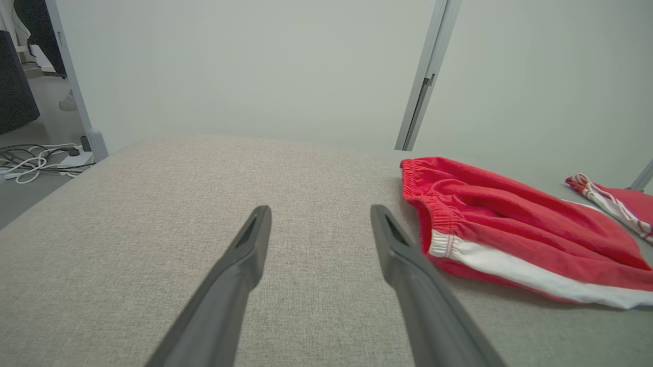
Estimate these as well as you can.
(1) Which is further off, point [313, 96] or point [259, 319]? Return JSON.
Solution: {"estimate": "point [313, 96]"}
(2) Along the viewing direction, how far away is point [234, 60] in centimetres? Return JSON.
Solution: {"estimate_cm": 69.6}
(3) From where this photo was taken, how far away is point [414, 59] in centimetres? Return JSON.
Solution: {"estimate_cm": 71.2}
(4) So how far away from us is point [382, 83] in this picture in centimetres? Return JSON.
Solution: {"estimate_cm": 74.3}
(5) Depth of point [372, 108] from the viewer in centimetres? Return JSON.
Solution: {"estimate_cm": 78.2}
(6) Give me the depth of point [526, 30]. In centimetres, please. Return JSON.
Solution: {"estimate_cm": 68.6}
